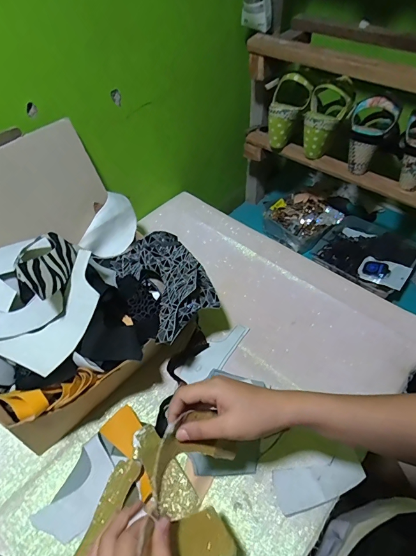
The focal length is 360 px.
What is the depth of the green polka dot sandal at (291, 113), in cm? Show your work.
Endpoints: (301, 74), (271, 148)
Real size ≈ 16.8 cm
Size in the image = √((301 − 271)² + (148 − 74)²) = 80 px
Depth = focal length × real size ÷ size in the image = 360 × 16.8 ÷ 80 = 75.6 cm
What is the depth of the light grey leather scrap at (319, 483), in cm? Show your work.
Endpoints: (275, 496), (362, 467)
Real size ≈ 12.2 cm
Size in the image = √((362 − 275)² + (496 − 467)²) = 92 px
Depth = focal length × real size ÷ size in the image = 360 × 12.2 ÷ 92 = 47.7 cm
